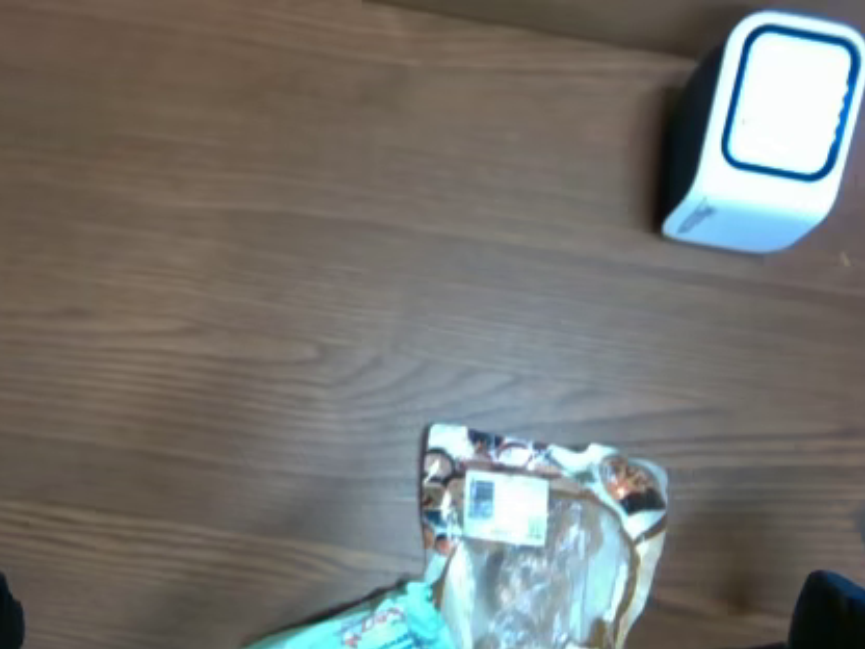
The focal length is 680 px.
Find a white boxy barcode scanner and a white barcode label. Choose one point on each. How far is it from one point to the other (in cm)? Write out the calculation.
White boxy barcode scanner: at (770, 100), depth ≈ 40.1 cm
White barcode label: at (508, 498), depth ≈ 40.7 cm
Offset in the image plane ≈ 28.5 cm
Depth offset = 40.7 - 40.1 = 0.6 cm
Straight-line distance = √(offset in the image plane² + depth offset²) = √(28.5² + 0.6²) = 28.5 cm
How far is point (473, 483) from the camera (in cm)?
41.4
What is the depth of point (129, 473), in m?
0.413
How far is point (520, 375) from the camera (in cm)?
44.3
